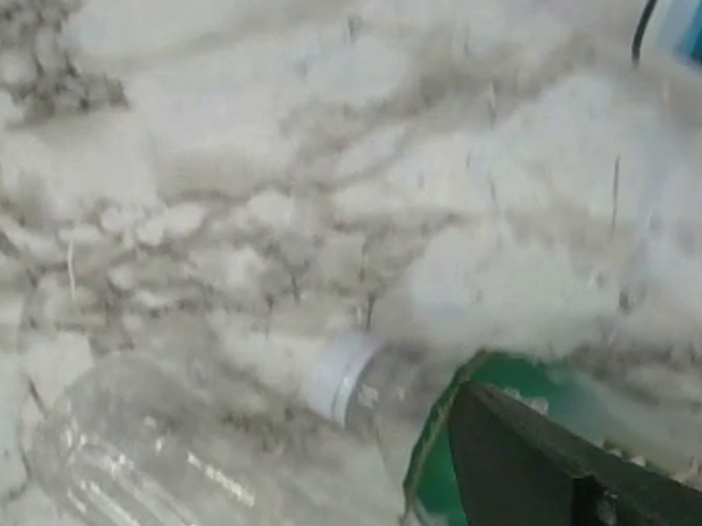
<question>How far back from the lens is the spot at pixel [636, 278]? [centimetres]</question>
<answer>around 30 centimetres</answer>
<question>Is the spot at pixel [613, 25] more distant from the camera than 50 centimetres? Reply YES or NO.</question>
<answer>NO</answer>
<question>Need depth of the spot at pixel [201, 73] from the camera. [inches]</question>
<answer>around 14 inches</answer>
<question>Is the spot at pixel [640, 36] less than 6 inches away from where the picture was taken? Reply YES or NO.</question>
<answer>NO</answer>
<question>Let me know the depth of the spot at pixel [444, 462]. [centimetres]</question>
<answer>around 25 centimetres</answer>
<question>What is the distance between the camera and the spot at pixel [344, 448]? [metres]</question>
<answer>around 0.33 metres</answer>
